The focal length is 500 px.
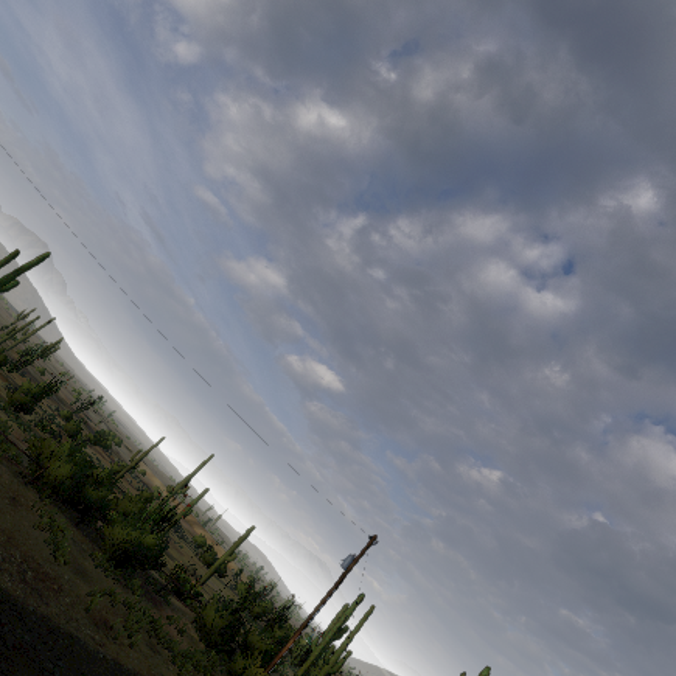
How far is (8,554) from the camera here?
13.2 m

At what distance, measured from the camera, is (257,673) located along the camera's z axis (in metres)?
20.3

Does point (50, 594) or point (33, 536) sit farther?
point (33, 536)

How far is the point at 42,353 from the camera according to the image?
85511 mm

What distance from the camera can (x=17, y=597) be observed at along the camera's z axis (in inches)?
455

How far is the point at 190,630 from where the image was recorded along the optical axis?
2217 cm

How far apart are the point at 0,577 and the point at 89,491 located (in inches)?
413

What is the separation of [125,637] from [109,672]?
3302mm

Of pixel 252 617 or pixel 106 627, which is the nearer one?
pixel 106 627

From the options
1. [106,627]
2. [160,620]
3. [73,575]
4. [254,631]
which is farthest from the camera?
[254,631]

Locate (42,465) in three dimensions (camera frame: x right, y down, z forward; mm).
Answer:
(-10750, 4686, 19795)

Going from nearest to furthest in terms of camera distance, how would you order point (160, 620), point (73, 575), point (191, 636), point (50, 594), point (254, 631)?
1. point (50, 594)
2. point (73, 575)
3. point (160, 620)
4. point (191, 636)
5. point (254, 631)

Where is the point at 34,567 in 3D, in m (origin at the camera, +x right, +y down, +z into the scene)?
(-7.78, 5.98, 14.03)

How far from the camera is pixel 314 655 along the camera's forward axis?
32.3 meters

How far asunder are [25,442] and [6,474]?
13920 mm

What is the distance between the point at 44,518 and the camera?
58.1ft

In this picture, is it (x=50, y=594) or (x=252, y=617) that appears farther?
(x=252, y=617)

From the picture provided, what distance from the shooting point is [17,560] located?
13.4 m

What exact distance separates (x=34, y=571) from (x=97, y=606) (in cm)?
260

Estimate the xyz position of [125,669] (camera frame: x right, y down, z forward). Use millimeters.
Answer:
(-5284, 8374, 13425)

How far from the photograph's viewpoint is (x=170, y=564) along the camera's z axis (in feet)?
130

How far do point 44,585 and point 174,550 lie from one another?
40.9 m

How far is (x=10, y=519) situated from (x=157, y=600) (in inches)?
359
